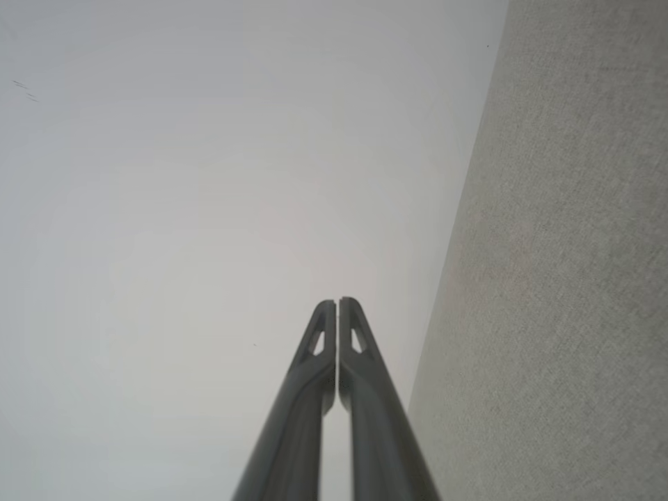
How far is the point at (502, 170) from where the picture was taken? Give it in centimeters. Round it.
30cm
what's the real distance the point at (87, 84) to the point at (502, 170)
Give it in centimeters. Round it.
51cm
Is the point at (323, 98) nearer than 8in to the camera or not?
no
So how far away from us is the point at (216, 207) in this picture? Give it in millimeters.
504mm
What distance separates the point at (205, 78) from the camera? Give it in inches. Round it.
17in
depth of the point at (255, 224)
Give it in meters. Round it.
0.52m
